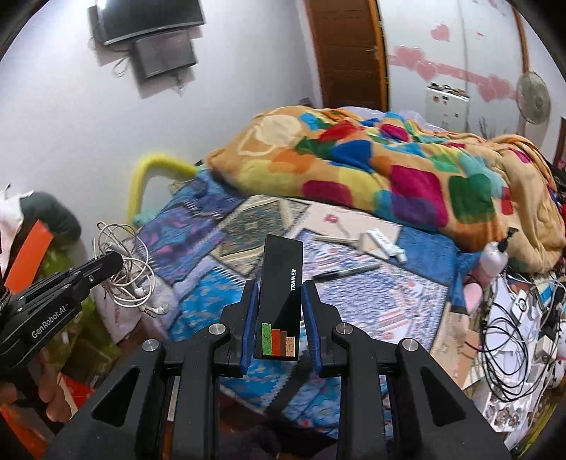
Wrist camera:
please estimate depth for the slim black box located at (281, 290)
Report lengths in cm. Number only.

12.4

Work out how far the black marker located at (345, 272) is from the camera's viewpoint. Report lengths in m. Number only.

0.367

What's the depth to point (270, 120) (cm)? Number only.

76.8

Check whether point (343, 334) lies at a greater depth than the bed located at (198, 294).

nope

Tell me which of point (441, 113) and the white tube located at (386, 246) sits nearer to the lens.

white tube located at (386, 246)

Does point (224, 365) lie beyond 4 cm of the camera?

yep

